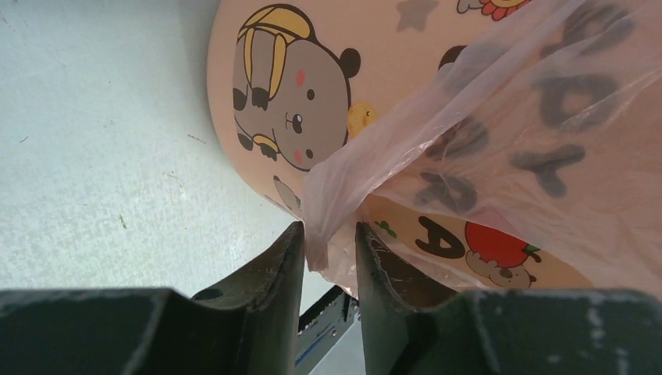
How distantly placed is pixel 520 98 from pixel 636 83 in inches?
0.98

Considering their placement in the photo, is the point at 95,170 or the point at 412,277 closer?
the point at 412,277

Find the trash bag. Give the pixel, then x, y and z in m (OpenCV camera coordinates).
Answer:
(500, 117), at (0.048, -0.020, 0.096)

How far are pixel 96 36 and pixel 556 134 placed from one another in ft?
0.626

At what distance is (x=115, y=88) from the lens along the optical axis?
169 mm

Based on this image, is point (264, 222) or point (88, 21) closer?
point (88, 21)

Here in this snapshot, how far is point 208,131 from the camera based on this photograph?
22.3 cm

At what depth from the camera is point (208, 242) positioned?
261 mm

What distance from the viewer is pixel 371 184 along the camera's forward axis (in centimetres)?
11.7

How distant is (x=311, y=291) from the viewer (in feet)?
1.440

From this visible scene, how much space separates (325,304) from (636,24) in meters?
0.468

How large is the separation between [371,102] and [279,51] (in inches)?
2.07

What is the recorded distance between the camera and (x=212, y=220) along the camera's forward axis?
0.838ft

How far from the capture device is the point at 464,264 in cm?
11.7

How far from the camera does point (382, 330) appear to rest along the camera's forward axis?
6.6 centimetres

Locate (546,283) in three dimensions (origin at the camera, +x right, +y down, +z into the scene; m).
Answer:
(0.067, 0.030, 0.104)

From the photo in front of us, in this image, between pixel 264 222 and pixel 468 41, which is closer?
pixel 468 41

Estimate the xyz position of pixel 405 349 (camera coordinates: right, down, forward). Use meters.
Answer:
(0.012, 0.027, 0.055)
